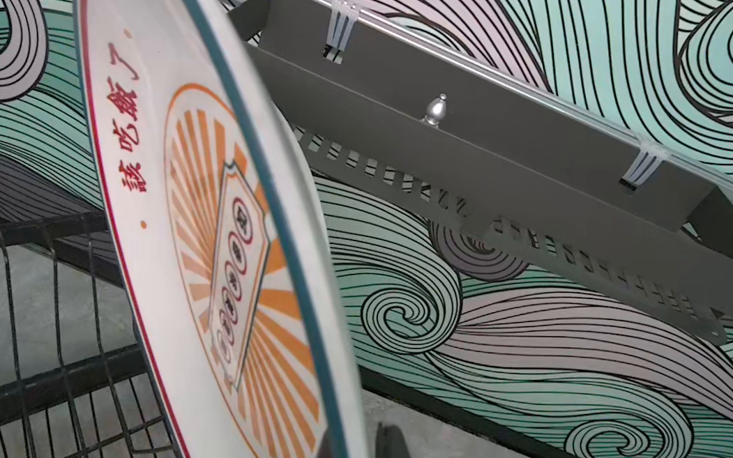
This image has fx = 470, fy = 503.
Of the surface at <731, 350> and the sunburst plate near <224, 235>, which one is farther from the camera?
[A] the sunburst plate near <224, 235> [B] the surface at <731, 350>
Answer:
B
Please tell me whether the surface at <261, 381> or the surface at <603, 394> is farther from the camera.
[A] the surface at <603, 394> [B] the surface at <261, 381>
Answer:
A
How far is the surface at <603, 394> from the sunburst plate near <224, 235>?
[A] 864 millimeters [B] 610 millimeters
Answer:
B
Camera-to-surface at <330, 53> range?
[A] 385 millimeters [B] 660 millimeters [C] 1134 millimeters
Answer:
A
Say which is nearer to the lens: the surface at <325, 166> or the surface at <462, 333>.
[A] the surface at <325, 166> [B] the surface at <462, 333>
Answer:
A
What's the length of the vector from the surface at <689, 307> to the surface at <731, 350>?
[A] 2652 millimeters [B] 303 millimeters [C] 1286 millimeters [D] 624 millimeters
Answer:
B
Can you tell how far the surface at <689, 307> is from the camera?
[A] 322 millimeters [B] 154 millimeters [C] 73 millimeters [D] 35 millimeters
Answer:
A
